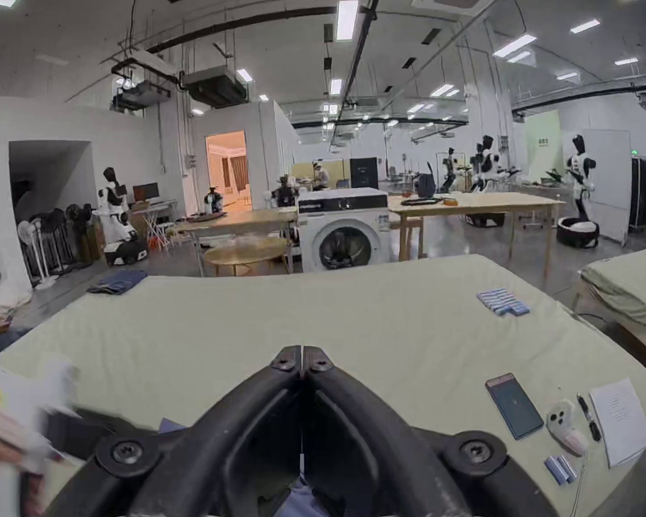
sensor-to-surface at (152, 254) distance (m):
3.7
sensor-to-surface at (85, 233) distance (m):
3.3
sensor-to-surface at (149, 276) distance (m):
1.1
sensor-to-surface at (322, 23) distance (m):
4.8
